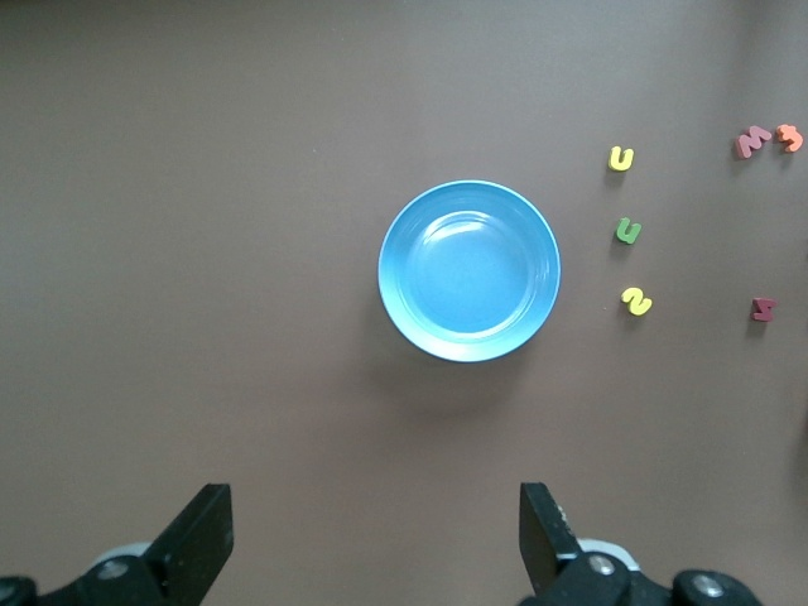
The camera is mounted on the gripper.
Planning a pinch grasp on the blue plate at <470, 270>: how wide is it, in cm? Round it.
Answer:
Best guess: 20 cm.
